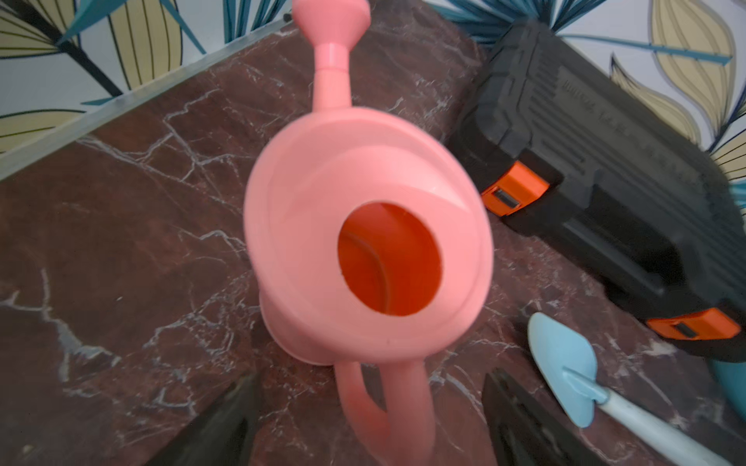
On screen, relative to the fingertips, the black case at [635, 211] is higher.
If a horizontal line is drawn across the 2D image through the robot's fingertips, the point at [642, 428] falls below it.
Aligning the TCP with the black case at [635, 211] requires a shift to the right.
